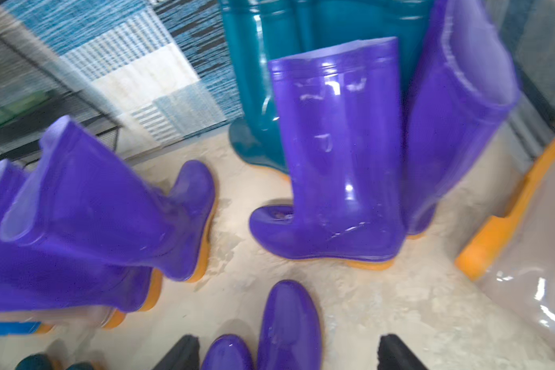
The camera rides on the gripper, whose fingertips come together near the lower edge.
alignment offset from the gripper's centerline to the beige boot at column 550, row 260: 296 mm to the right; 106 mm down
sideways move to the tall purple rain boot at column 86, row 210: 239 mm to the left
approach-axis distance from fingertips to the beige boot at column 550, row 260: 186 mm
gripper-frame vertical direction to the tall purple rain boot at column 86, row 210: down
